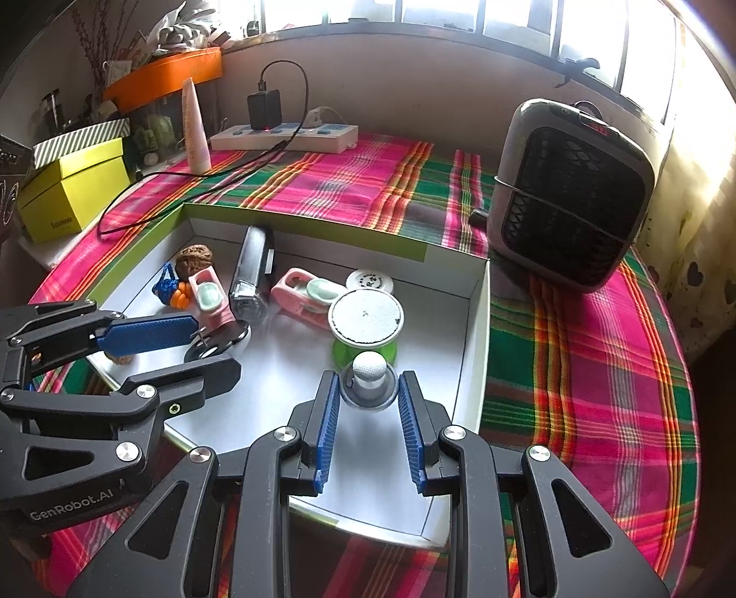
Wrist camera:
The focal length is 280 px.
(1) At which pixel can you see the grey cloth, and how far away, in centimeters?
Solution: There isn't a grey cloth in this view.
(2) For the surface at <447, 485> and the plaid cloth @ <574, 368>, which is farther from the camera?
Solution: The plaid cloth @ <574, 368>.
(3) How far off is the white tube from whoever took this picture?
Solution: 27.0 centimetres.
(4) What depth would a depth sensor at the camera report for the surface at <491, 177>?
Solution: 32.7 centimetres.
